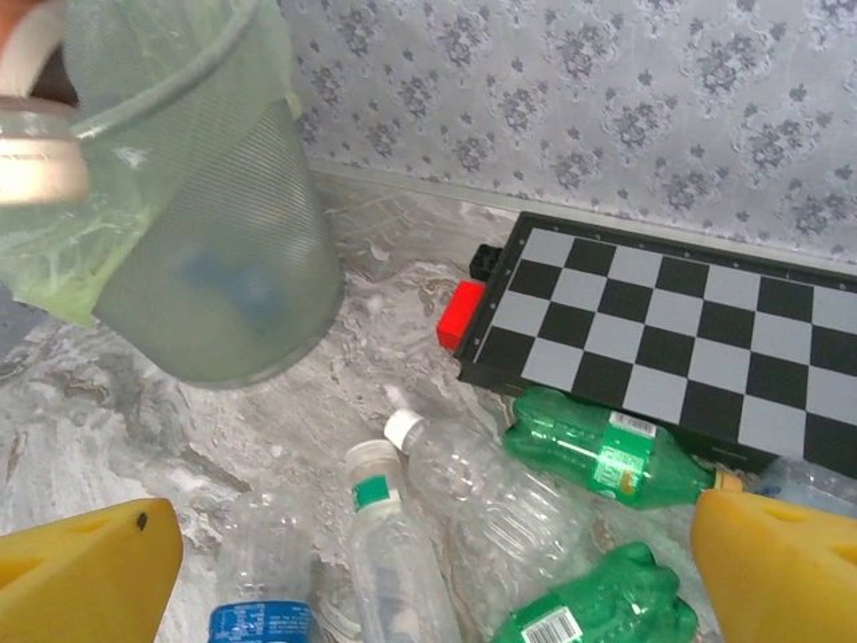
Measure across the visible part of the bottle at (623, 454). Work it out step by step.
Actual size ≈ 5.8 cm
Endpoints: (608, 496), (638, 418)
Apparent size = √((638 − 608)² + (496 − 418)²) = 84 px
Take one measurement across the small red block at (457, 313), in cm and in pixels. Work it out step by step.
Actual size ≈ 6.8 cm
Endpoints: (442, 346), (474, 281)
Apparent size = √((474 − 442)² + (346 − 281)²) = 72 px
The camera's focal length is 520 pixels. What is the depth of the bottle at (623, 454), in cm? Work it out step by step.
Distance from the camera = focal length × actual size / apparent size = 520 × 5.8 / 84 = 35.9 cm
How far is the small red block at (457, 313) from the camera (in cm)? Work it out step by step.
Distance from the camera = focal length × actual size / apparent size = 520 × 6.8 / 72 = 49.1 cm
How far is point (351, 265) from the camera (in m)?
0.572
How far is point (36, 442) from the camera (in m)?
0.498
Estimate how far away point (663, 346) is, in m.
0.415
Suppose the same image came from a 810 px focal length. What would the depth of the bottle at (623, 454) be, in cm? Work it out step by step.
Distance from the camera = focal length × actual size / apparent size = 810 × 5.8 / 84 = 55.9 cm
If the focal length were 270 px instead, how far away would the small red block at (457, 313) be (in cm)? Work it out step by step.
Distance from the camera = focal length × actual size / apparent size = 270 × 6.8 / 72 = 25.5 cm
